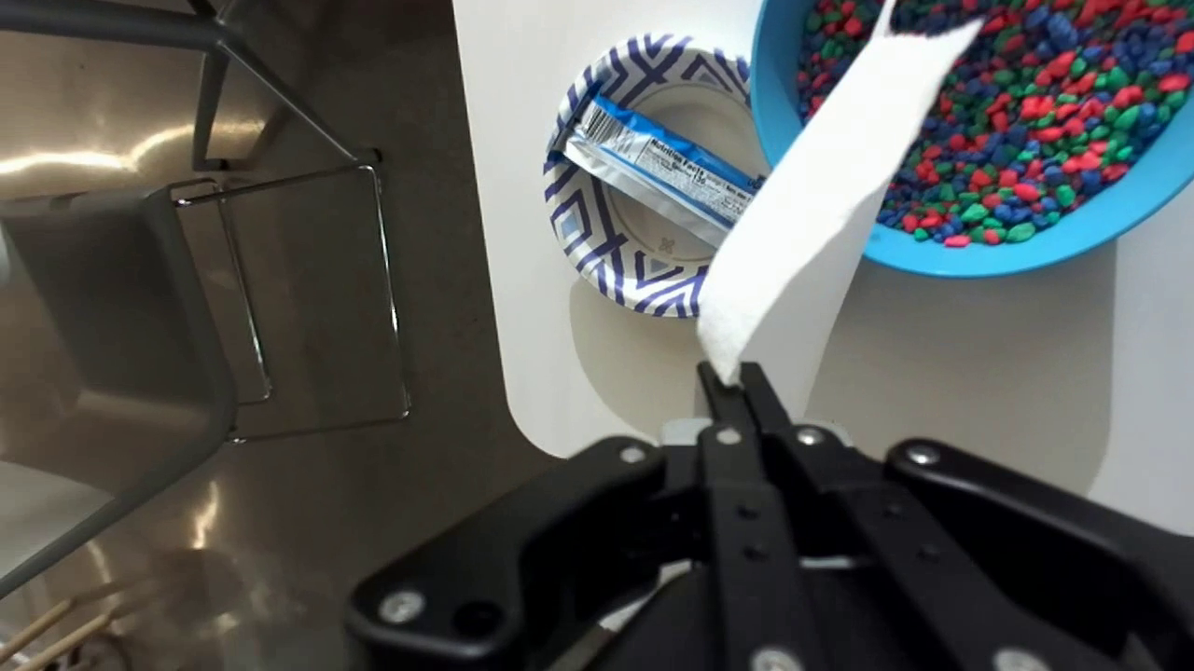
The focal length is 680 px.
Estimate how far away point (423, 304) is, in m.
1.383
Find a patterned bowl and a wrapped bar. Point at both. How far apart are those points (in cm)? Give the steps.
Patterned bowl: pixel (606, 245), depth ≈ 39.6 cm
Wrapped bar: pixel (664, 165), depth ≈ 35.7 cm
Difference across the image ≈ 4.7 cm
Depth difference = 39.6 - 35.7 = 3.9 cm
Distance = sqrt(difference across the image^2 + depth difference^2) = sqrt(4.7^2 + 3.9^2) = 6.1 cm
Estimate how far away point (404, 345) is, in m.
1.423
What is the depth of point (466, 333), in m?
1.366
